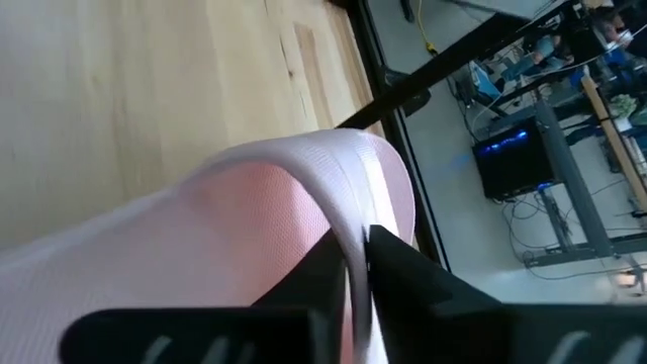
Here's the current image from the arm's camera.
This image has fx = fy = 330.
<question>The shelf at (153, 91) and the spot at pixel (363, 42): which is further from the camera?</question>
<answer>the spot at pixel (363, 42)</answer>
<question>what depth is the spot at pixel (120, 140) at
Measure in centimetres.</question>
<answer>18.6 cm</answer>
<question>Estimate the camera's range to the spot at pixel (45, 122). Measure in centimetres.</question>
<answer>16.7 cm</answer>
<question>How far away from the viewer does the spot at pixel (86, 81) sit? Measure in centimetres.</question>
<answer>18.6 cm</answer>
